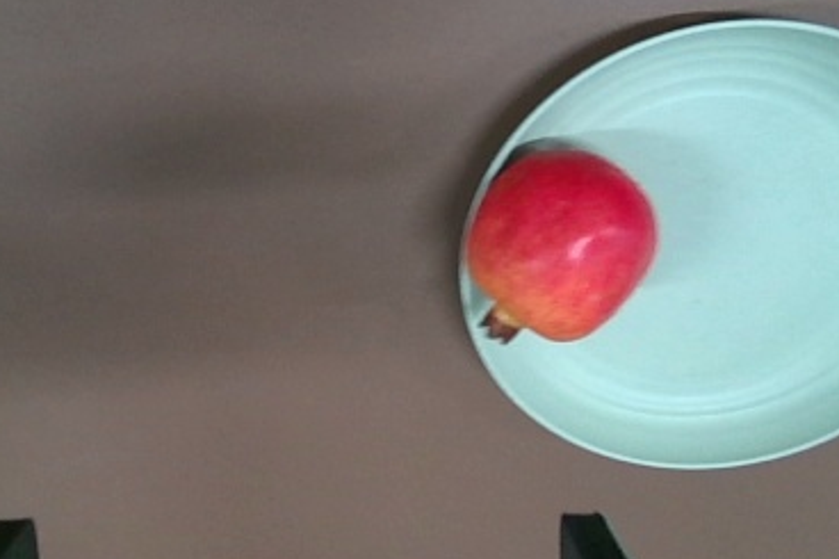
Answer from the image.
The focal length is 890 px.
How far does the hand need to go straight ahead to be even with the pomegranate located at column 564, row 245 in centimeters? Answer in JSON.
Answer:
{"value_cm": 17.9}
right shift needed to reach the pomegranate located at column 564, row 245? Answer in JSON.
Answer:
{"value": true}
